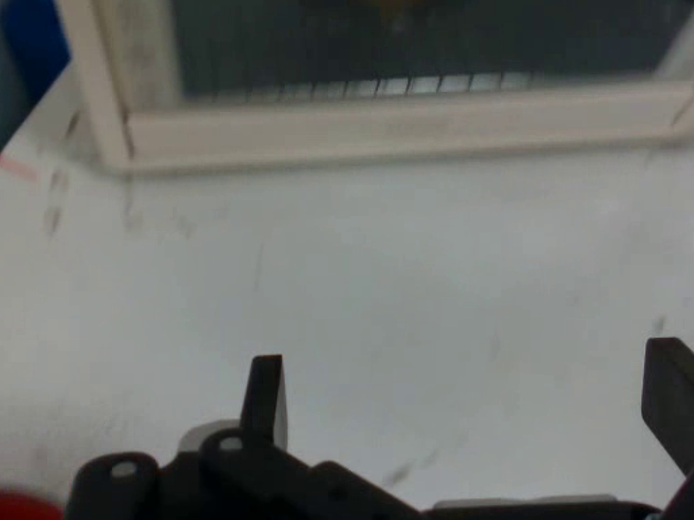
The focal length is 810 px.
Q1. How far does the camera sit from the spot at pixel (139, 210), in metres? Round it. Just the number.
A1. 0.57

Q2. how far away is the spot at pixel (73, 230) from the camera in this shot
Report lengths in metres. Round it. Just the number.
A2. 0.55

Q3. How far does the spot at pixel (201, 272) lie from the point of view of this shot, in metres? Round it. Just the number.
A3. 0.55

Q4. How much distance separates the camera from the spot at pixel (431, 468), in metres? Round it. Just the number.
A4. 0.49

Q5. How far away does the spot at pixel (277, 338) sit from the point where this was shot, in metres? Round it. Just the number.
A5. 0.53

Q6. How far is the spot at pixel (201, 272) located from the spot at pixel (431, 468), in metres? Round it. Just the number.
A6. 0.20

Q7. I'd like the distance from the camera to the spot at pixel (623, 488). Report lengths in metres. Round it. Just the number.
A7. 0.50

Q8. Tell me the distance from the viewpoint to the spot at pixel (613, 154). Report lengths in metres. Round it. Just the number.
A8. 0.63

